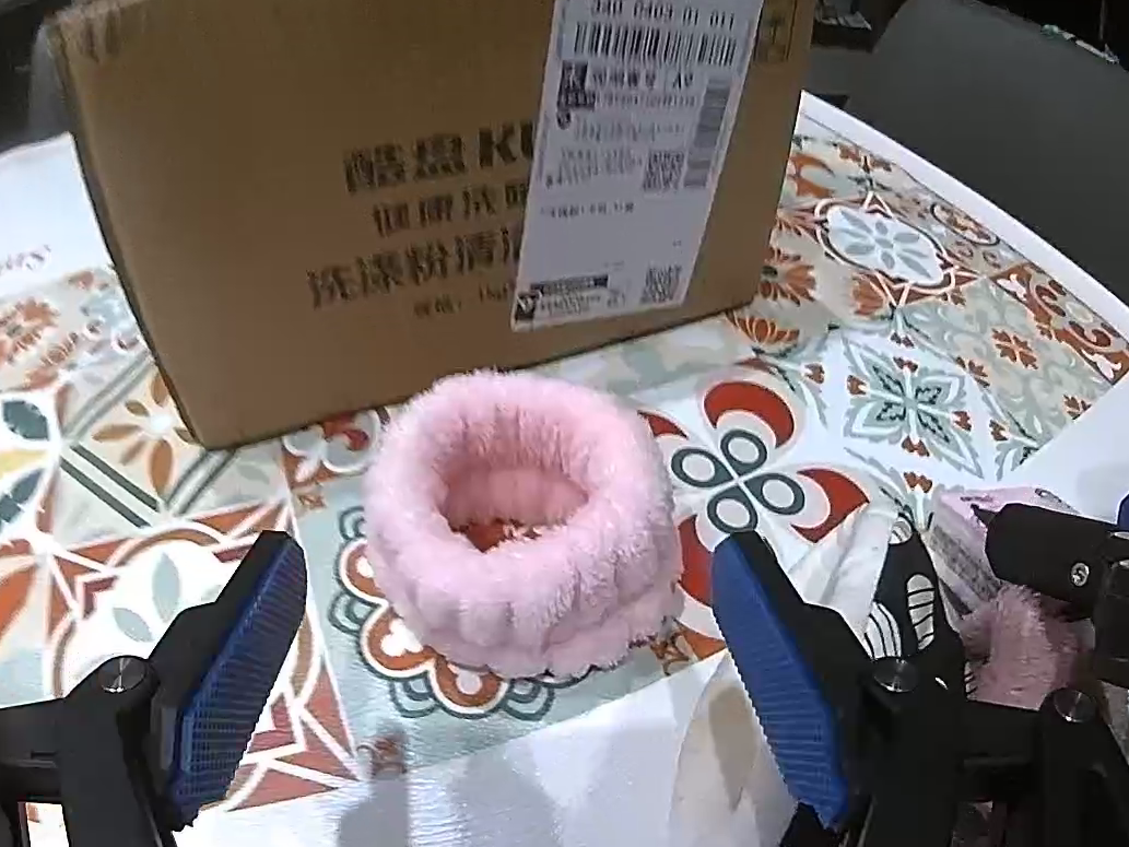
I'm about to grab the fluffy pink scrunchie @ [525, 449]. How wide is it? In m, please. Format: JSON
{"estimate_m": 0.067}
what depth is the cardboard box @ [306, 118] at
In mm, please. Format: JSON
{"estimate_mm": 155}
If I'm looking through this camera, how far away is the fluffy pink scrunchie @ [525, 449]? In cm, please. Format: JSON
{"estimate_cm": 16.7}
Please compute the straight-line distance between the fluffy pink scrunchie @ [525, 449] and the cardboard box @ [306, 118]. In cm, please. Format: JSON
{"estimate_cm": 10.0}
